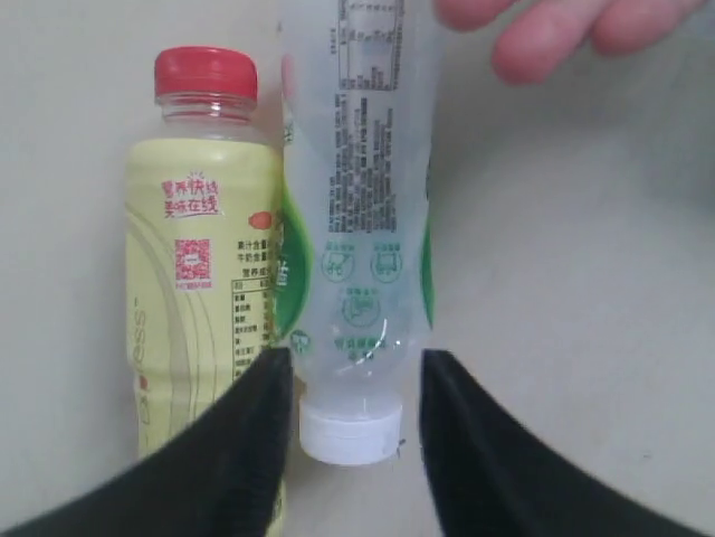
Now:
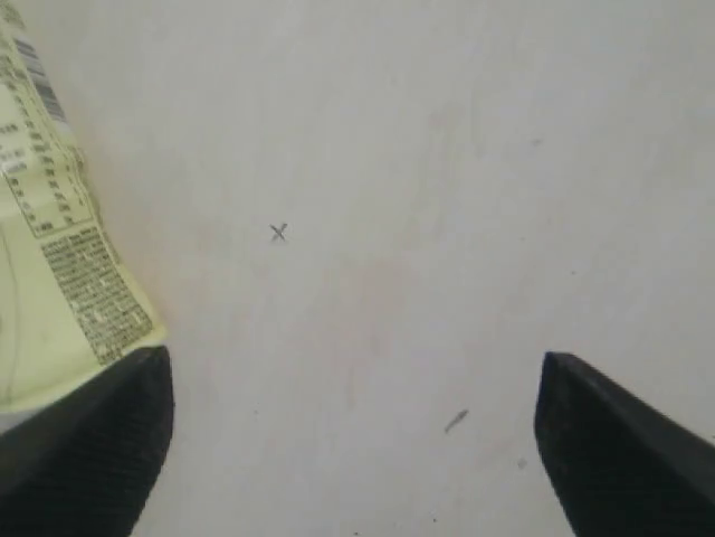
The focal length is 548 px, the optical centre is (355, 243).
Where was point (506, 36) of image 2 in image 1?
[650, 370]
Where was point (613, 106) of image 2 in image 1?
out of view
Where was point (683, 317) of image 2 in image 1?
out of view
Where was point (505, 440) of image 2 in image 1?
out of view
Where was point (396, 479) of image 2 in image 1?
out of view
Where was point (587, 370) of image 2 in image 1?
on the gripper
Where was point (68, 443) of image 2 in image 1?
on the gripper
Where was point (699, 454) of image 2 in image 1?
on the gripper
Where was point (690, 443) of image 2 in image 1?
on the gripper
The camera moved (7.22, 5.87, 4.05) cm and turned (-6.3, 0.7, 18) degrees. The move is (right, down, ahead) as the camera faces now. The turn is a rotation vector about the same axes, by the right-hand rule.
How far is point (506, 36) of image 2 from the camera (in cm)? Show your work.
Match in image 1: (650, 370)
Lens distortion: small
Corrected for the turn = (650, 370) rotated by (6.3, -0.7, -18) degrees = (654, 214)
Disparity in y = 214 − 36 = 178 px
Pixels from centre = 214 − 243 = -29 px
Depth = (focal length × move down − pixels from centre × move ahead) ÷ disparity = (548 × 5.87 − (-29) × 4.05) ÷ 178 = (3216.76 − (-117.45)) ÷ 178 = 3334.21 ÷ 178 = 18.7 cm
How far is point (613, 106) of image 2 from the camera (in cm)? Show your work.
Match in image 1: out of view, so can't triangulate
Estimated depth ≈ 19.0 cm
